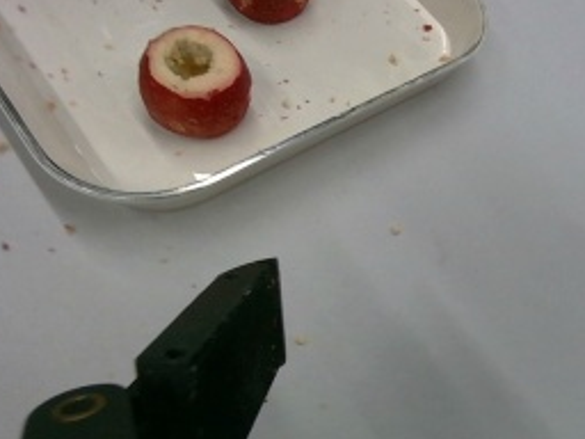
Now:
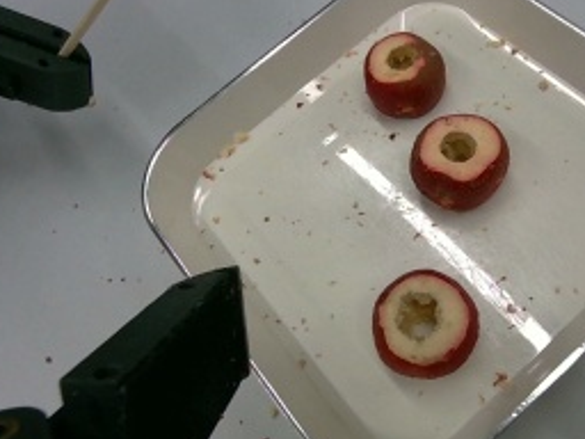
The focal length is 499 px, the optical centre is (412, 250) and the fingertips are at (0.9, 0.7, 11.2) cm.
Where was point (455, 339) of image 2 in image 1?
[222, 82]
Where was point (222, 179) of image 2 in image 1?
out of view
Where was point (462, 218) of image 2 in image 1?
[259, 28]
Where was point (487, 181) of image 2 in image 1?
out of view
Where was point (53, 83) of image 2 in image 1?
out of view
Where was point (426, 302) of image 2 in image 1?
[202, 62]
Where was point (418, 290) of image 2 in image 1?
[195, 39]
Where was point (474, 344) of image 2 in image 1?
[241, 101]
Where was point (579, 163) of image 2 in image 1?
[374, 18]
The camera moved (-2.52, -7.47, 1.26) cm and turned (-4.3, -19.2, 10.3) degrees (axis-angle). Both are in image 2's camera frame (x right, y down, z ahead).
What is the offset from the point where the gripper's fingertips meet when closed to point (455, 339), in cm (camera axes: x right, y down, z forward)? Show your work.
In image 1: (222, 82)
Lens distortion: small
Without the rotation = (222, 82) rotated by (4.3, 19.2, -10.3) degrees = (366, 74)
Disparity in y = 74 − 339 = -265 px
Pixels from centre = 74 − 250 = -176 px
Depth = (focal length × move down − pixels from centre × move ahead) / disparity = (499 × (-7.47) − (-176) × 1.26) / (-265) = (-3727.53 − (-221.76)) / (-265) = -3505.77 / (-265) = 13.2 cm
Right of the camera = (x − centre x) × depth / focal length = (455 − 412) × 13.2 / 499 = 1.1 cm
Down from the camera = (y − centre y) × depth / focal length = (339 − 250) × 13.2 / 499 = 2.4 cm
From the fingertips = (right, down, depth) − fingertips = (1.1, 2.4, 13.2) − (0.9, 0.7, 11.2) = (0.2, 1.7, 2.0) cm
Would closing now pinch that exact spot? no
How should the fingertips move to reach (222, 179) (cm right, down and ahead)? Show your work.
In image 1: out of view, so can't triangulate
Estimated depth ≈ 18.8 cm
Right of the camera = (x − centre x) × depth / focal length = (222 − 412) × 18.8 / 499 = -7.2 cm
Down from the camera = (y − centre y) × depth / focal length = (179 − 250) × 18.8 / 499 = -2.7 cm
From the fingertips = (right, down, depth) − fingertips = (-7.2, -2.7, 18.8) − (0.9, 0.7, 11.2) = (-8.1, -3.4, 7.6) cm
Would closing now pinch that exact spot? no
